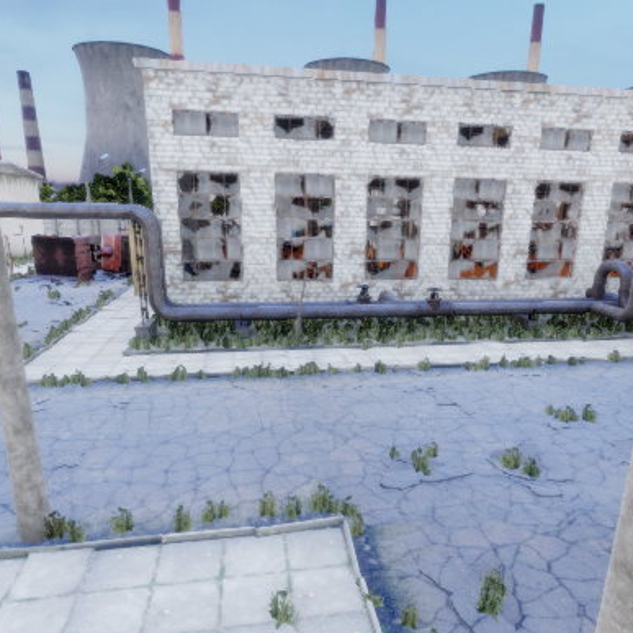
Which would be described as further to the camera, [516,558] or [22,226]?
[22,226]

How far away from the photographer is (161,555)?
8.21 meters

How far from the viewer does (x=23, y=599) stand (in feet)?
23.9

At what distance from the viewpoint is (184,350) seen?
20.0 m

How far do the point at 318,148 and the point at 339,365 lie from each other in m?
12.1

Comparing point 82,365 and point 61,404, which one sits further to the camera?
point 82,365

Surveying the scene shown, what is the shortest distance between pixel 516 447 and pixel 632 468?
9.90m

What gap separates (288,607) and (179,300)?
21.0 meters

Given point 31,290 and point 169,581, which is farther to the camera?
point 31,290

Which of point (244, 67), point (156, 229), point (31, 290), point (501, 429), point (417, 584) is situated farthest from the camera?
point (31, 290)

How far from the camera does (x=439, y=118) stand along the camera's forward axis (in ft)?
85.7

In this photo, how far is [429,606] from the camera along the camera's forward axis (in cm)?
699

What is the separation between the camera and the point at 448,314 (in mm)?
23510

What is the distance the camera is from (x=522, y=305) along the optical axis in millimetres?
23912

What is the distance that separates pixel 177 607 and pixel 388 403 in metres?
8.88

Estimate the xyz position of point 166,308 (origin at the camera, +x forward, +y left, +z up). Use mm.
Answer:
(21821, 6095, 261)

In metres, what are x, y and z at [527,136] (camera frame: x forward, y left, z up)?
(26.87, -10.73, 9.03)

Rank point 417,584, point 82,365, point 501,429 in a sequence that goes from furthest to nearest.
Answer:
1. point 82,365
2. point 501,429
3. point 417,584

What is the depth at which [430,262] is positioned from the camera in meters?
27.5

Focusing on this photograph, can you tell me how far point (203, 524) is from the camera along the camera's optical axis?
9.04m

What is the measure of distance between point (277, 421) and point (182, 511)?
444cm

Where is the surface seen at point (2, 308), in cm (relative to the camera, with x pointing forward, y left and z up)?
(790, 455, 9)

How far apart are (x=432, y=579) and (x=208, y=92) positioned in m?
23.0
